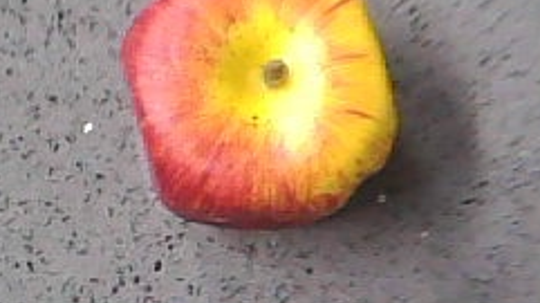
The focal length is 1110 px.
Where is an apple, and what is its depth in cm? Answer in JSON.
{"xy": [261, 93], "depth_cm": 25.6}
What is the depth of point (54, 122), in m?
0.308
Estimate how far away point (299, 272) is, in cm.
30.5
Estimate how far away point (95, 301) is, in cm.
29.6
